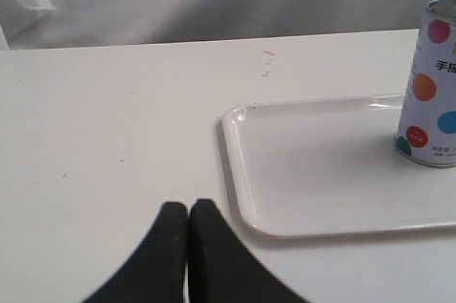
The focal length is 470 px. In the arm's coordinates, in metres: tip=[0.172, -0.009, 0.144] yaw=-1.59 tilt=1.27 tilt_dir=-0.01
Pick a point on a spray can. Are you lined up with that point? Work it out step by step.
Spray can: pixel (445, 81)
Going straight down, the gripper lands: below the image
Offset right in the image ≈ 0.203 m
Offset up in the image ≈ 0.248 m
Image right, in the arm's axes = (cos(yaw), sin(yaw)) = (cos(-1.59), sin(-1.59)) = (-0.019, -1.000)
Image up, in the arm's axes = (-sin(yaw), cos(yaw)) = (1.000, -0.019)
Move = offset right × image right + offset up × image up = 0.203 × (-0.019, -1.000) + 0.248 × (1.000, -0.019) = (0.244, -0.208) m
Goal = tip + move = (0.172, -0.009) + (0.244, -0.208) = (0.416, -0.217) m
Length of the move = √(0.244² + (-0.208)²) = 0.321 m
Lined up (within 0.02 m)? 0.321 ≥ 0.02, so no
